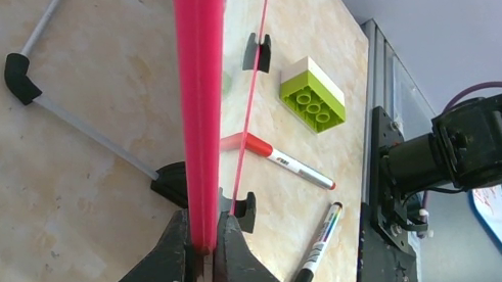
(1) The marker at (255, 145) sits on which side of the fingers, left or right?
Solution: Right.
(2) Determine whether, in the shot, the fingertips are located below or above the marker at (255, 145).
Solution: Below.
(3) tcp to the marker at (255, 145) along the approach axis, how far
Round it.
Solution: 16 centimetres.
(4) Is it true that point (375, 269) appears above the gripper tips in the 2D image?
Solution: No.
